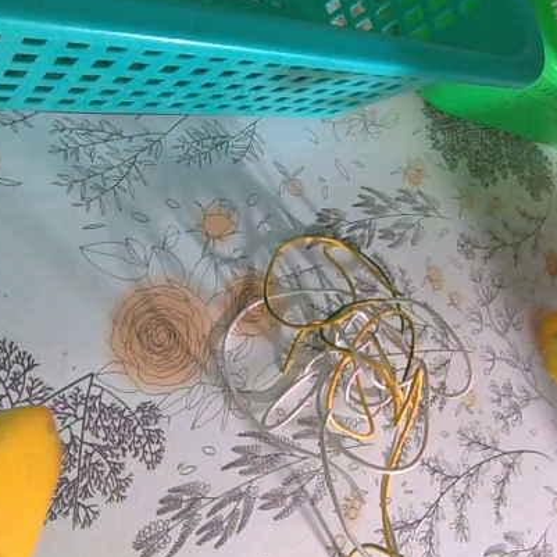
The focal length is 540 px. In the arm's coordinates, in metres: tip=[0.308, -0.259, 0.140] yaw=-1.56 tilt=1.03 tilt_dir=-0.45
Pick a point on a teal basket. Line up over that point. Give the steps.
Teal basket: pixel (320, 4)
Where the gripper would land: (114, 454)
Error right in the picture ~ 0.071 m
Error up in the picture ~ 0.230 m
Picture right, in the arm's axes = (cos(yaw), sin(yaw)) = (cos(-1.56), sin(-1.56)) = (0.011, -1.000)
Picture up, in the arm's axes = (-sin(yaw), cos(yaw)) = (1.000, 0.011)
Move = error right * picture right + error up * picture up = 0.071 * (0.011, -1.000) + 0.230 * (1.000, 0.011) = (0.231, -0.068) m
Goal = tip + move = (0.308, -0.259) + (0.231, -0.068) = (0.539, -0.327) m
Distance to move = sqrt(0.231**2 + (-0.068)**2) = 0.241 m
Already lined up (within 0.02 m)? 0.241 >= 0.02, so no
